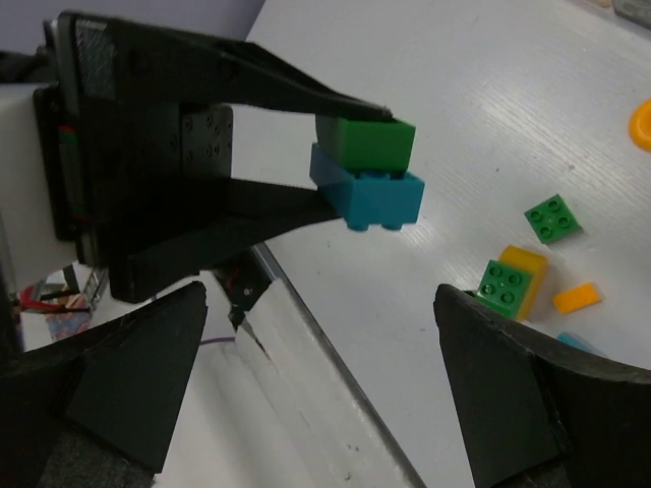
Is the green brick near x=360, y=144 narrow enough for fingers limited to a 0.8 cm opening? Return a boolean.
Answer: false
would the small orange brick near x=584, y=295 travel farther from the camera or closer to it on its way to the green brick near x=360, y=144?
Answer: closer
For the small orange brick near x=584, y=295, the stationary target, which direction must the green brick near x=360, y=144 be moved horizontally in the image?
Answer: right
relative to the green brick near x=360, y=144, is the small orange brick near x=584, y=295 down or up in the photo
Answer: down
